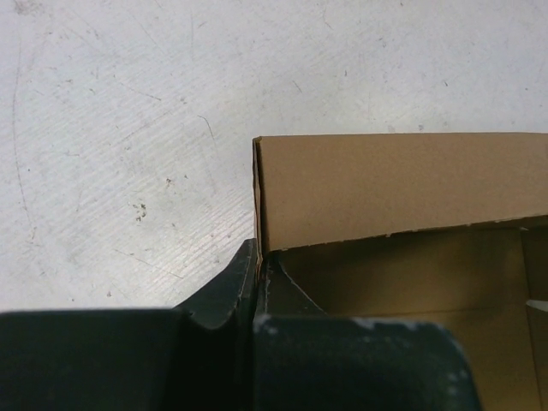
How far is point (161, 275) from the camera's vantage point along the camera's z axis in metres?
0.215

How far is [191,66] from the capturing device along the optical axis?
23.5 centimetres

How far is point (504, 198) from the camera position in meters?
0.123

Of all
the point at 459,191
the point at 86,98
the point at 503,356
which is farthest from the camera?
the point at 86,98

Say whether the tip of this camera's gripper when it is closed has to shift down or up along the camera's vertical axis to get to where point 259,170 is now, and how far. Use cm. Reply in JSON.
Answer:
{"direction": "up", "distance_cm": 3.2}

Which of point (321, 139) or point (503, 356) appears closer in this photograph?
point (321, 139)

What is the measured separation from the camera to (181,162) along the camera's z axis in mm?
225

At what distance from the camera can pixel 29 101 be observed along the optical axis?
228 mm

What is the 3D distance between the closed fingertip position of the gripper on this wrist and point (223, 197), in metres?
0.082

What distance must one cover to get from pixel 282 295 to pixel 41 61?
0.831 feet

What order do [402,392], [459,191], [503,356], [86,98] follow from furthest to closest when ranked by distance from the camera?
[86,98], [503,356], [459,191], [402,392]

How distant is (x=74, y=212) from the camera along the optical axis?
0.719ft

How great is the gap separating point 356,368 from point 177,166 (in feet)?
0.695

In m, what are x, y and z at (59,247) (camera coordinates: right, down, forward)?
(-0.138, 0.024, 0.216)

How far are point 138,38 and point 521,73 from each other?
0.902ft

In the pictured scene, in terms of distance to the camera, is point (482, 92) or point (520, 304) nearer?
point (520, 304)

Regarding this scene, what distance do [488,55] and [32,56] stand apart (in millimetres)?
324

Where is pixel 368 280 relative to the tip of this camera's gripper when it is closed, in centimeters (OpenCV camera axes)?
(6.5, 2.7, 5.9)

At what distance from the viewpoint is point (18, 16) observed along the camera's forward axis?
0.775 feet

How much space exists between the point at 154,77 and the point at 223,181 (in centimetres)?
8.9

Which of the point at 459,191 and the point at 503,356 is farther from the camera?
the point at 503,356

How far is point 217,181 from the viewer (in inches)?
8.82

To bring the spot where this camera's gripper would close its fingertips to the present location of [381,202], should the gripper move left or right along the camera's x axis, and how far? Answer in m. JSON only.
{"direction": "right", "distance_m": 0.045}

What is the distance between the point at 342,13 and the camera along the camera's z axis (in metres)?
0.243

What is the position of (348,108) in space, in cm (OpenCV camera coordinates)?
(5.3, -7.0, 23.3)

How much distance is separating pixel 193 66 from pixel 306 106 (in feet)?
0.276

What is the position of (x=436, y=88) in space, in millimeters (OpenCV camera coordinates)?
(116, -85, 236)
